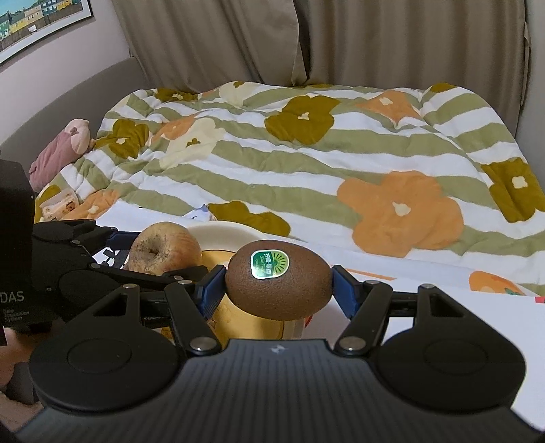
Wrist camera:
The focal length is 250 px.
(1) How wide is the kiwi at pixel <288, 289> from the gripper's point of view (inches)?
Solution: It measures about 2.2 in.
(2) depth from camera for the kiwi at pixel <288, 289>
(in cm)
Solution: It's about 11.7 cm away.
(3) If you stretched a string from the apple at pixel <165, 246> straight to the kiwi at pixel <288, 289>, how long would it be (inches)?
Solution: Just about 5.1 in.
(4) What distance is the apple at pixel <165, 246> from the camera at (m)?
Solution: I'd estimate 0.201 m.
